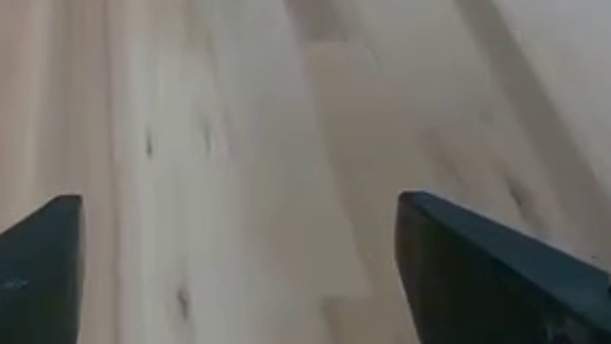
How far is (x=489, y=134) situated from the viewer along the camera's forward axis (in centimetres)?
36.6

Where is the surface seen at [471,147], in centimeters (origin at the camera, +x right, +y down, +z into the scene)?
(7.7, -1.3, 35.8)

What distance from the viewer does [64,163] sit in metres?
0.298

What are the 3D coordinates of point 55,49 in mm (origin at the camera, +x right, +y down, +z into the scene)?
(-125, -61, 338)

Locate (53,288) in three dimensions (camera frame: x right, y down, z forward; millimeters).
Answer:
(-31, 14, 84)

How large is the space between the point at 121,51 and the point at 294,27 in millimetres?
96

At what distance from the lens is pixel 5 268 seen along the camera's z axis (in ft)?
0.247

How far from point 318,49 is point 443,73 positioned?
0.216 feet

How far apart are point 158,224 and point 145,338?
4.9cm

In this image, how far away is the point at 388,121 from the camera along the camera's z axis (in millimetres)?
356

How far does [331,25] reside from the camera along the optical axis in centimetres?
39.4

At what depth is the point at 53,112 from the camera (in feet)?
1.028

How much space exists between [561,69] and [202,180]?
18.0 centimetres

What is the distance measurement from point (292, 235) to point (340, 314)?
37 millimetres

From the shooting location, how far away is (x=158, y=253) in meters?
0.282

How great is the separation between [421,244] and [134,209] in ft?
0.683

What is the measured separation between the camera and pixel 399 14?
1.356ft

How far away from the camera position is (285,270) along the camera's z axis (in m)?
0.291
